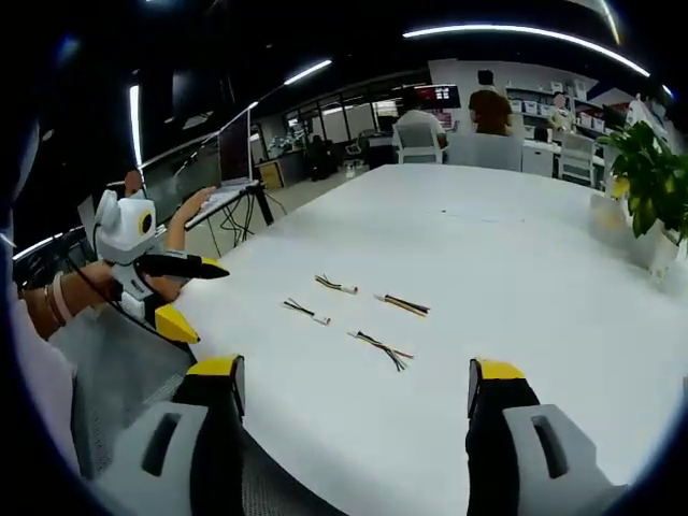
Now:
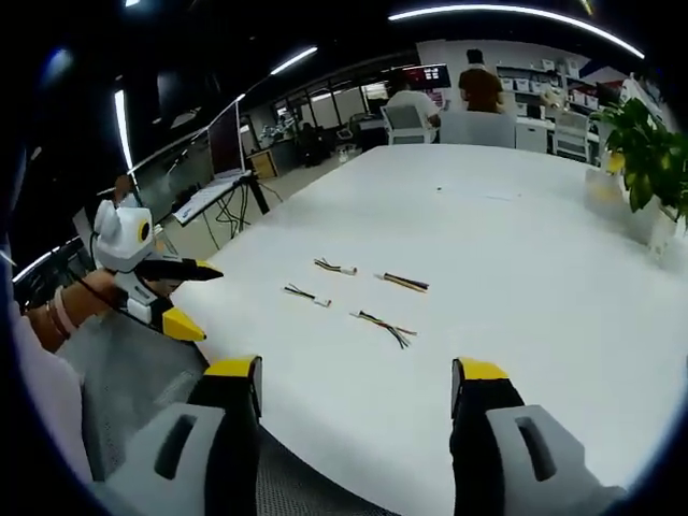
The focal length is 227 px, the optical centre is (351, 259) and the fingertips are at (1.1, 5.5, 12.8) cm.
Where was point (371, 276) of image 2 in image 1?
[371, 297]
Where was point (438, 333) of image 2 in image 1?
[436, 355]
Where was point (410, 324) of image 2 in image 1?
[407, 347]
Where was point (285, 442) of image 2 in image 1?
[277, 460]
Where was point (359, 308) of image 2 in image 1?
[357, 328]
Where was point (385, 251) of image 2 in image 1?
[387, 271]
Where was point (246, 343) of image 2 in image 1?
[235, 347]
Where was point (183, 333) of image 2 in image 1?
[176, 334]
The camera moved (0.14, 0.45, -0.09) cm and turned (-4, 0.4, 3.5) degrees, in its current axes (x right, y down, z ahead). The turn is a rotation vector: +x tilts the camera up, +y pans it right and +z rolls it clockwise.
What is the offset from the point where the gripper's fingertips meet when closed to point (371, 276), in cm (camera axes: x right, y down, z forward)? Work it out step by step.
Same point in image 1: (371, 297)
Lens distortion: small
Without the rotation = (371, 297) rotated by (4, -0.4, -3.5) degrees = (371, 280)
Parallax in y = 280 - 276 = 4 px, too small to triangulate
Depth by eye: about 34.2 cm
Right of the camera = (x - centre x) * depth / focal length = (371 - 351) * 34.2 / 227 = 3.0 cm
Down from the camera = (y - centre y) * depth / focal length = (276 - 259) * 34.2 / 227 = 2.6 cm
From the fingertips = (right, down, depth) - fingertips = (3.0, 2.6, 34.2) - (1.1, 5.5, 12.8) = (1.9, -2.9, 21.4) cm
Between the fingers? no
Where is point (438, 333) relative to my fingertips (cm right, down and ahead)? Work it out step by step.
Same point in image 1: (436, 355)
Lens distortion: too large to triangulate
Depth by eye: about 23.6 cm
Right of the camera: about 9.9 cm
Down from the camera: about 8.5 cm
From the fingertips = (right, down, depth) - fingertips = (9.9, 8.5, 23.6) - (1.1, 5.5, 12.8) = (8.8, 3.0, 10.8) cm
Between the fingers? no
